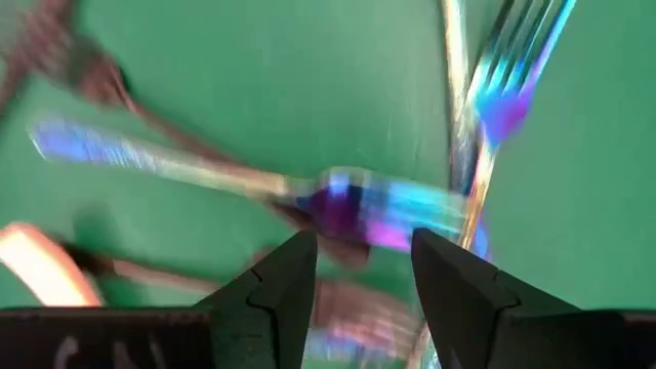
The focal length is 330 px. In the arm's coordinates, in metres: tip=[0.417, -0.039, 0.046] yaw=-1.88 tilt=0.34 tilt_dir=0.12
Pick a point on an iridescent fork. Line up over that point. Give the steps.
Iridescent fork: at (359, 200)
Going straight down, the gripper lands at: (367, 219)
Gap right in the image ≈ -0.003 m
Gap up in the image ≈ 0.010 m
Image right, in the arm's axes = (cos(yaw), sin(yaw)) = (cos(-1.88), sin(-1.88)) = (-0.304, -0.953)
Image up, in the arm's axes = (-sin(yaw), cos(yaw)) = (0.953, -0.304)
Move = gap right · image right + gap up · image up = -0.003 · (-0.304, -0.953) + 0.010 · (0.953, -0.304) = (0.010, 0.000) m
Target = tip + move = (0.417, -0.039) + (0.010, 0.000) = (0.427, -0.039) m
Distance to move = √(0.010² + 0.000²) = 0.010 m
Lined up before moving (within 0.02 m)? 0.010 < 0.02, so yes
